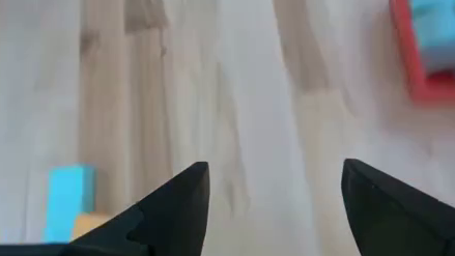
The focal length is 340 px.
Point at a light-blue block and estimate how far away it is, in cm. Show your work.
Pixel: (72, 178)
Edge pixels: (48, 202), (93, 206)
Apparent size = √((93 − 48)² + (206 − 202)²) = 45 px
Physical size ≈ 3.2 cm
Depth = focal length × physical size ÷ apparent size = 340 × 3.2 ÷ 45 = 24.2 cm
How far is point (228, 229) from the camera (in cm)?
23.1
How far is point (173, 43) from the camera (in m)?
0.279
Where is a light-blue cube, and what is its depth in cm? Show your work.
Pixel: (438, 24)
Edge pixels: (436, 9), (446, 69)
Apparent size = √((446 − 436)² + (69 − 9)²) = 61 px
Physical size ≈ 4.0 cm
Depth = focal length × physical size ÷ apparent size = 340 × 4.0 ÷ 61 = 22.3 cm
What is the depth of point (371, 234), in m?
0.084
